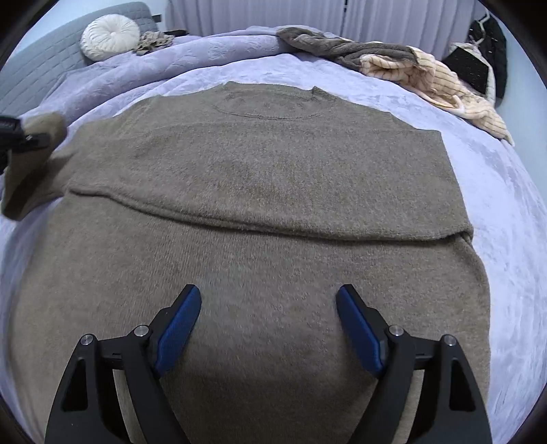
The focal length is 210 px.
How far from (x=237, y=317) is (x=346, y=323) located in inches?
2.18

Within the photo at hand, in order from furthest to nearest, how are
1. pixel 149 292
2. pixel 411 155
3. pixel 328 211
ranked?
pixel 411 155 → pixel 328 211 → pixel 149 292

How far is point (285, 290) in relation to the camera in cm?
10.9

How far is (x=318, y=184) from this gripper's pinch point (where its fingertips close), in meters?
0.081

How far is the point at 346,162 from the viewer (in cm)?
15.8

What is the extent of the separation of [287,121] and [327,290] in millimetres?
172

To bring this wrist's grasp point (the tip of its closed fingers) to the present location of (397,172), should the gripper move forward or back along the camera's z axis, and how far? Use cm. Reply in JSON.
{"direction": "forward", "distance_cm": 2.3}

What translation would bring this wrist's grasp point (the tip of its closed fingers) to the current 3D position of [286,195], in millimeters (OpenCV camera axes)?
(11, -62, 8)

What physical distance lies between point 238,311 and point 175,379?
0.053 metres

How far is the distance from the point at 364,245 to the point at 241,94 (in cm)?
23.4

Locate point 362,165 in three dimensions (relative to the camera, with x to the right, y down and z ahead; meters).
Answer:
(0.079, -0.056, 0.156)

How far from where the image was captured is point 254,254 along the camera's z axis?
120 mm

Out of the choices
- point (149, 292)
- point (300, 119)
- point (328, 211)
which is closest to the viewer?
point (149, 292)

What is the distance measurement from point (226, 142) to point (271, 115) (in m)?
0.074

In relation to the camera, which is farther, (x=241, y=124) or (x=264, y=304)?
(x=241, y=124)

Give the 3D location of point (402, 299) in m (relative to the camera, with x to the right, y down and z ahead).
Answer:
(0.081, 0.039, 0.103)

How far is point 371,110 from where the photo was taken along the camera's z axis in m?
0.214

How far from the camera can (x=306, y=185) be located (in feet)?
0.469

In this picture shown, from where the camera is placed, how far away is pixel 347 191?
0.463ft

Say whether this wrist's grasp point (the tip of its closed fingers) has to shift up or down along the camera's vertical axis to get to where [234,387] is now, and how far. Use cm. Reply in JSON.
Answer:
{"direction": "down", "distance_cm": 4.0}

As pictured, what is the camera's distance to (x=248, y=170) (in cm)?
14.7

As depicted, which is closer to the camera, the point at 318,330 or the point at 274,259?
the point at 318,330

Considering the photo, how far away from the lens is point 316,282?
0.111 meters

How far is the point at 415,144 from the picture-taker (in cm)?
17.1

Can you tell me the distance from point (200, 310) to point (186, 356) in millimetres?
27

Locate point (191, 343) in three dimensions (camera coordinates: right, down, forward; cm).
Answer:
(-3.9, 5.7, 9.2)

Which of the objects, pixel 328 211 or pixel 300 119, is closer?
pixel 328 211
